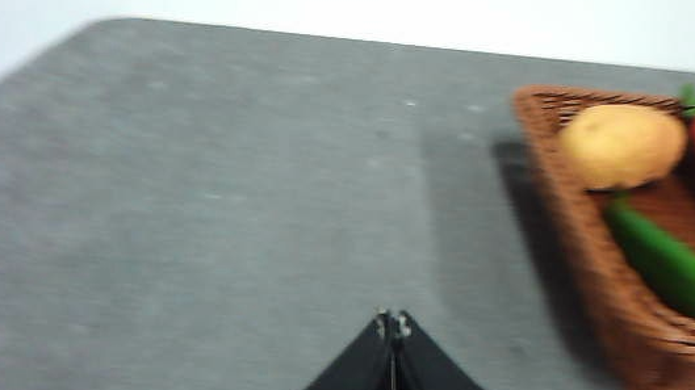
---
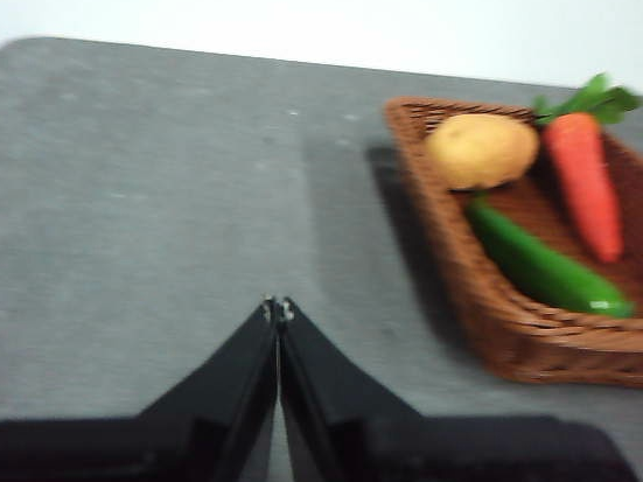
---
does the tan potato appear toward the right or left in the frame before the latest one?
right
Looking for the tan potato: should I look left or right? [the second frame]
right
